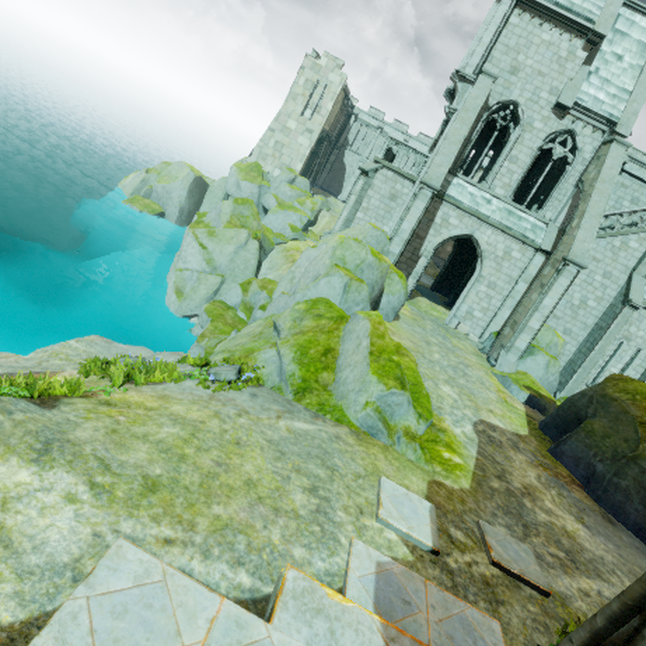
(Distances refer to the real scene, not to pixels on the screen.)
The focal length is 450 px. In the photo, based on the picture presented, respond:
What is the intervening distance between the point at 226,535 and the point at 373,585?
1.88 m

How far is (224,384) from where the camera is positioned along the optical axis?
8.54 meters

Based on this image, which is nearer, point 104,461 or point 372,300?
point 104,461

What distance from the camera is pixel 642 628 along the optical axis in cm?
250

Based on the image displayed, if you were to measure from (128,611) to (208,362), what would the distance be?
5.73 m

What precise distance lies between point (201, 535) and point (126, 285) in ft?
91.8

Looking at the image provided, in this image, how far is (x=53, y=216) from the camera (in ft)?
189

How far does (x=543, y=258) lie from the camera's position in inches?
890

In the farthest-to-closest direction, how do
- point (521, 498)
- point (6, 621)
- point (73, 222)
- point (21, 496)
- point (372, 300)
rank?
point (73, 222) → point (372, 300) → point (521, 498) → point (21, 496) → point (6, 621)

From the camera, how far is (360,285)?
1482 centimetres

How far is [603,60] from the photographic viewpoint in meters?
21.5

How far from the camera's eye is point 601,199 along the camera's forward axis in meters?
19.6

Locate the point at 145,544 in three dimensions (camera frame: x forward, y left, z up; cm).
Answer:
(476, 182, -224)

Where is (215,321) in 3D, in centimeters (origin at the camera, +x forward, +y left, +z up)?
(2281, 547, 16)

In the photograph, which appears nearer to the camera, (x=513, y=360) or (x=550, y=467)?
(x=550, y=467)

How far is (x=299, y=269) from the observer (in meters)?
20.5

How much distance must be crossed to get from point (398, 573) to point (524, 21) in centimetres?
2491

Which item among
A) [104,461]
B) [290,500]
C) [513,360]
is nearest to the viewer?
[104,461]

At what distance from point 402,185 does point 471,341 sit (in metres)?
9.14

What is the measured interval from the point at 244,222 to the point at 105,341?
1327 centimetres

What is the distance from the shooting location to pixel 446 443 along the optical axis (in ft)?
36.5

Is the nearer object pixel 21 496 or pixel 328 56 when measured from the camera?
pixel 21 496

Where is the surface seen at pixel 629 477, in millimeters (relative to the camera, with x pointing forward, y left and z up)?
(12121, -8106, -4018)
